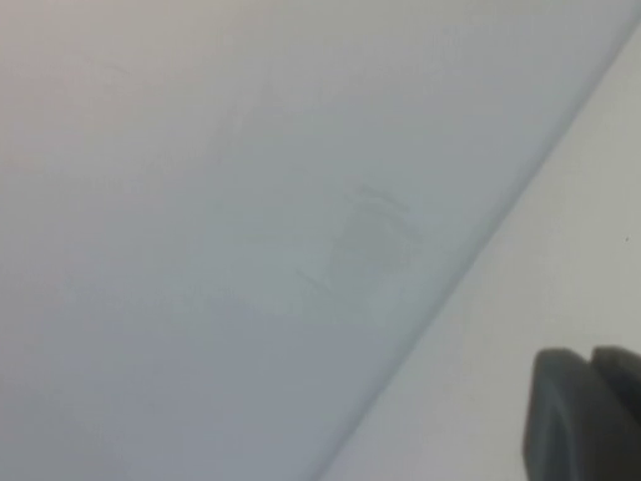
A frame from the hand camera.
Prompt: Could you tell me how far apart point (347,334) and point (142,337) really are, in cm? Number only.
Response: 20.5

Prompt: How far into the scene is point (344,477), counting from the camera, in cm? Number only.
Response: 81.9

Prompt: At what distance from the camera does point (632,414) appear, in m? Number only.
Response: 0.095

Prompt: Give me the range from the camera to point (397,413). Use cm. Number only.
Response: 78.5

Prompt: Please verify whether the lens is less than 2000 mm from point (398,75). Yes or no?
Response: Yes.

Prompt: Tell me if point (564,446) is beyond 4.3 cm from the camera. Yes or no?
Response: Yes.

